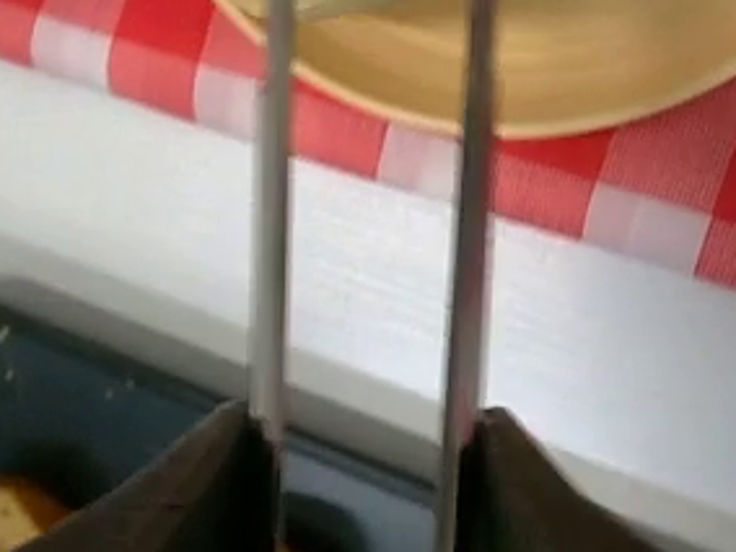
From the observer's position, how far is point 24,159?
330mm

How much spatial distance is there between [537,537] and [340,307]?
202 millimetres

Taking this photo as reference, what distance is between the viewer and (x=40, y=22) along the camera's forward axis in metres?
0.30

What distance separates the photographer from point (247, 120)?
0.918ft

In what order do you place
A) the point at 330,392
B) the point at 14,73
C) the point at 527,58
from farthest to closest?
the point at 14,73, the point at 330,392, the point at 527,58

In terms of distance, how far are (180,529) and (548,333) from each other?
18.6cm

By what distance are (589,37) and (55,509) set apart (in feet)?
0.76

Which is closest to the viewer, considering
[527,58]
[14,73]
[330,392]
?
[527,58]

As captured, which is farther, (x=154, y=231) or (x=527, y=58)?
(x=154, y=231)

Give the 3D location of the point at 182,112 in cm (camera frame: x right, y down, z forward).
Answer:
(-5.2, -4.6, 28.8)

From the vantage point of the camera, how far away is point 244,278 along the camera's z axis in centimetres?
30.5

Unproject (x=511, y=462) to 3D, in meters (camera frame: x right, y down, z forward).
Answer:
(0.017, 0.022, 0.116)

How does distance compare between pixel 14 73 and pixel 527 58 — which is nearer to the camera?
pixel 527 58

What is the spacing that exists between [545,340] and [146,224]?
0.13 m

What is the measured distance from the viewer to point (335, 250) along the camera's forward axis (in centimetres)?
29.1

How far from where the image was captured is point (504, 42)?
243mm

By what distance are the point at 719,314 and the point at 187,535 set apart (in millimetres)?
188

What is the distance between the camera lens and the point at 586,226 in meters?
0.25

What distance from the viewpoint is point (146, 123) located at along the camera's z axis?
309 millimetres

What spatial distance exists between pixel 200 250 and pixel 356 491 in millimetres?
86

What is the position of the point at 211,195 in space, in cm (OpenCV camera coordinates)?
(-4.6, -2.4, 30.4)

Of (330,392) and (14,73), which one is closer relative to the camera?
(330,392)

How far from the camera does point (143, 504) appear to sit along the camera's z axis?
0.10 m
